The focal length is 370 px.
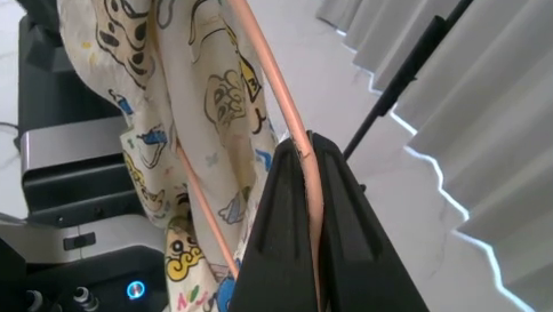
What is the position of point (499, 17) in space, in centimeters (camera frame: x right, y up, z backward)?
(77.7, 48.2, -126.3)

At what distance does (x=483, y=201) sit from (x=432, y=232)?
0.227 metres

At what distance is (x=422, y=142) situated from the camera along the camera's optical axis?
5.189 ft

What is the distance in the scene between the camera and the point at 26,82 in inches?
16.18

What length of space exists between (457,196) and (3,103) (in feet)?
5.599

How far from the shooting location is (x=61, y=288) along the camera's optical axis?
0.298m

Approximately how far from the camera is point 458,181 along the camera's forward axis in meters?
1.468

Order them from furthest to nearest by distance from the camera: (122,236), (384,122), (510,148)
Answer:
1. (384,122)
2. (510,148)
3. (122,236)

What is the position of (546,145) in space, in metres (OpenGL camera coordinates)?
(0.866, 0.033, -1.167)

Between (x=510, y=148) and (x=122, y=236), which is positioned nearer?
(x=122, y=236)

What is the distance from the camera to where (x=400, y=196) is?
146.5cm

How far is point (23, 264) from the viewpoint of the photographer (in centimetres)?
23.9

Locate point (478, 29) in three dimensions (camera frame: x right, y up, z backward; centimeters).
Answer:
(74.3, 46.9, -134.2)

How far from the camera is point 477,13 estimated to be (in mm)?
1333

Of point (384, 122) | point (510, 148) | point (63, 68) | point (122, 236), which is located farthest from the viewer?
point (384, 122)

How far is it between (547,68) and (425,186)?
60.8cm

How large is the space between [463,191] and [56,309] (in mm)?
1491

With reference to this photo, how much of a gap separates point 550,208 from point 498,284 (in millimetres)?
343

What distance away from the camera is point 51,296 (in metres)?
0.294

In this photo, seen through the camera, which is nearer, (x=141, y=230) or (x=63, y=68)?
(x=141, y=230)

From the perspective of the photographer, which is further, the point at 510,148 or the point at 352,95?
the point at 352,95

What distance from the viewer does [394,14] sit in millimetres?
1665

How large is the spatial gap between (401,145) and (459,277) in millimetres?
591
